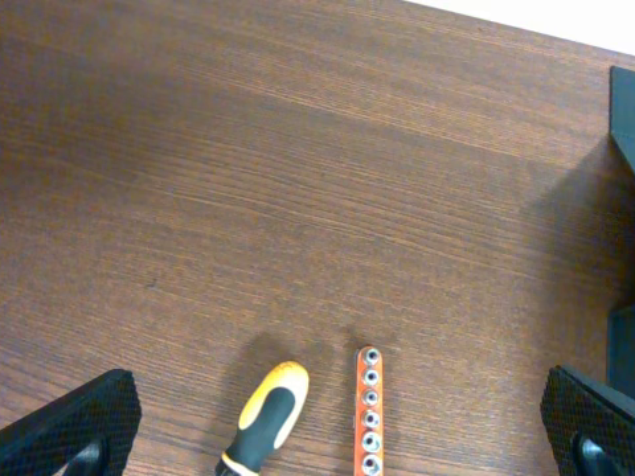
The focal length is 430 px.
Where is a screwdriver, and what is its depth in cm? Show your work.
Pixel: (277, 402)
Edges: (242, 411), (288, 434)
Size in pixels = √((288 − 242)² + (434 − 411)²) = 51 px
Real size ≈ 3.0 cm
Distance = focal length × real size / size in pixels = 430 × 3.0 / 51 = 25.3 cm
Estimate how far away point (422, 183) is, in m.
0.344
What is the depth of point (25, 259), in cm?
29.3
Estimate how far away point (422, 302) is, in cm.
30.8
